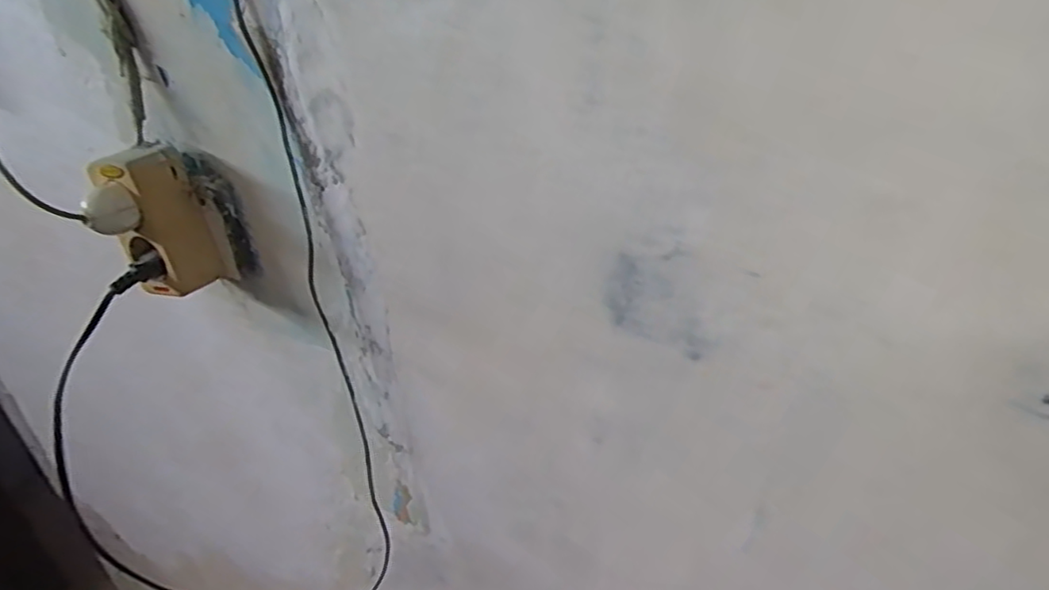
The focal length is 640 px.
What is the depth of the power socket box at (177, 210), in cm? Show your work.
Edge pixels: (87, 224), (243, 224)
True span: about 11.8 cm
Span in the image = 243 - 87 = 156 px
Depth = focal length * true span / span in the image = 640 * 11.8 / 156 = 48.4 cm
